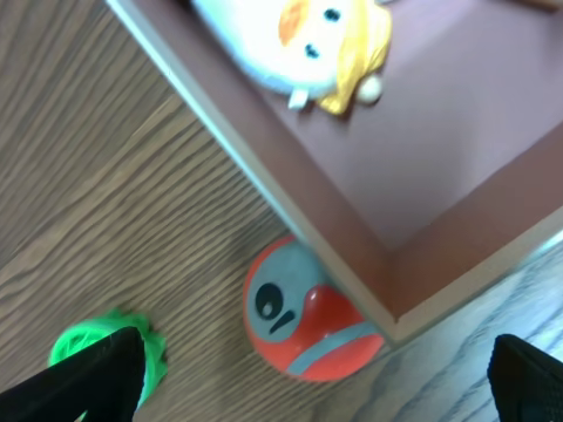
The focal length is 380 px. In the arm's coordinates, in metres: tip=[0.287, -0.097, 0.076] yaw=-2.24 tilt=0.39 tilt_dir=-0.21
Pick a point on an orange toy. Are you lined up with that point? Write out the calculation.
Orange toy: pixel (313, 338)
Going straight down, the gripper lands at: (332, 307)
Error right in the picture ≈ -0.006 m
Error up in the picture ≈ -0.011 m
Picture right, in the arm's axes = (cos(yaw), sin(yaw)) = (cos(-2.24), sin(-2.24)) = (-0.620, -0.784)
Picture up, in the arm's axes = (-sin(yaw), cos(yaw)) = (0.784, -0.620)
Move = error right × picture right + error up × picture up = -0.006 × (-0.620, -0.784) + (-0.011) × (0.784, -0.620) = (-0.005, 0.012) m
Target = tip + move = (0.287, -0.097) + (-0.005, 0.012) = (0.282, -0.085) m
Distance to move = √((-0.005)² + 0.012²) = 0.013 m
Lined up (within 0.02 m)? 0.013 < 0.02, so yes
